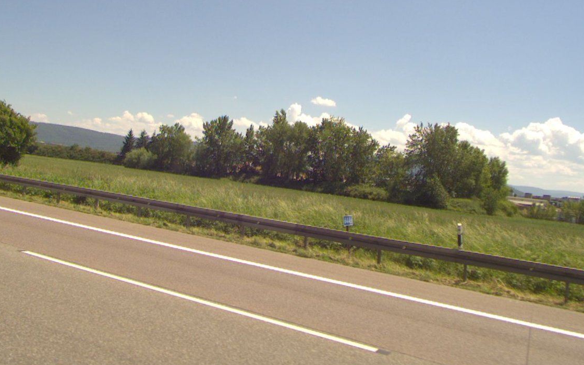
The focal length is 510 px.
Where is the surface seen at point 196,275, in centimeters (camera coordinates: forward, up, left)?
(830, -146, 158)

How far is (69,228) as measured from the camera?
38.9ft

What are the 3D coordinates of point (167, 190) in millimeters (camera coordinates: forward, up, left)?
(20037, -314, 4961)

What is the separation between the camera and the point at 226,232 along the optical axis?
1702 centimetres

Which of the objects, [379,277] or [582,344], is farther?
[379,277]

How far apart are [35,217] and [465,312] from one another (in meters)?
10.7

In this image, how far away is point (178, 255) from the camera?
33.7 feet

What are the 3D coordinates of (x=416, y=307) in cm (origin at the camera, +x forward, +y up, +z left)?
(860, -193, -196)

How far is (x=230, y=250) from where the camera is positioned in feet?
41.0

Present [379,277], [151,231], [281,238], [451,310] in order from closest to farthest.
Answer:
[451,310] → [379,277] → [151,231] → [281,238]

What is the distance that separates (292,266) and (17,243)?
18.3 feet

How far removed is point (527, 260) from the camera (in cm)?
1432

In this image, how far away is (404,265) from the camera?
573 inches

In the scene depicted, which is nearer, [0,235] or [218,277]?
[218,277]

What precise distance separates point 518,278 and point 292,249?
5675mm

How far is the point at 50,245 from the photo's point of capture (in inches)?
356

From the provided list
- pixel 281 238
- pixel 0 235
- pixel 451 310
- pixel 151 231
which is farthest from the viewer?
pixel 281 238

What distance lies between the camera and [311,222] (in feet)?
55.4

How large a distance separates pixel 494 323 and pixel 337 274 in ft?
11.1

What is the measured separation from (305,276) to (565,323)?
14.7 ft

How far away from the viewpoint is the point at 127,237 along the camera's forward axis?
1180 cm

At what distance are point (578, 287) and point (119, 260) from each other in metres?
11.0
